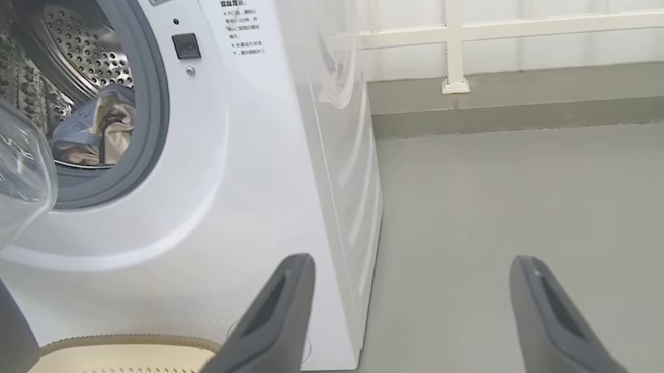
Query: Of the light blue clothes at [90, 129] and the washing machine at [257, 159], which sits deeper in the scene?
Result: The light blue clothes.
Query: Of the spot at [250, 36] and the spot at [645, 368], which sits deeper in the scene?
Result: The spot at [645, 368].
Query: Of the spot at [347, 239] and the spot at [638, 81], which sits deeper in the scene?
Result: The spot at [638, 81].
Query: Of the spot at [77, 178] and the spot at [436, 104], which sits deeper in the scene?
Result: The spot at [436, 104].
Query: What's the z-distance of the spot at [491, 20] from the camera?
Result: About 53 in.
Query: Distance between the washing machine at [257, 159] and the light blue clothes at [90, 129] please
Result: About 11 in.
